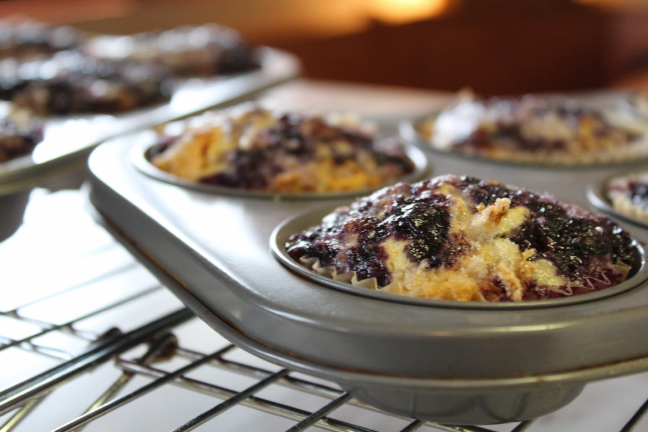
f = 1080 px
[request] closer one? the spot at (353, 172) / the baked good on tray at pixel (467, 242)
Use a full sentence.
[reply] Looking at the spot at (353, 172) and the baked good on tray at pixel (467, 242), the camera sits closer to the baked good on tray at pixel (467, 242).
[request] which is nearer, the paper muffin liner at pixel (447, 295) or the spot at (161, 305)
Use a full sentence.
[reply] In the comparison between the paper muffin liner at pixel (447, 295) and the spot at (161, 305), the closer to the camera is the paper muffin liner at pixel (447, 295).
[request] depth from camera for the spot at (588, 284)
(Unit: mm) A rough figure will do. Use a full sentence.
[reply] The distance between the lens and the spot at (588, 284) is 201 millimeters.
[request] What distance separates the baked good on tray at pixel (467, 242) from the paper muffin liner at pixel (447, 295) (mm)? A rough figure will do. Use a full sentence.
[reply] distance from the baked good on tray at pixel (467, 242) to the paper muffin liner at pixel (447, 295) is roughly 13 millimeters
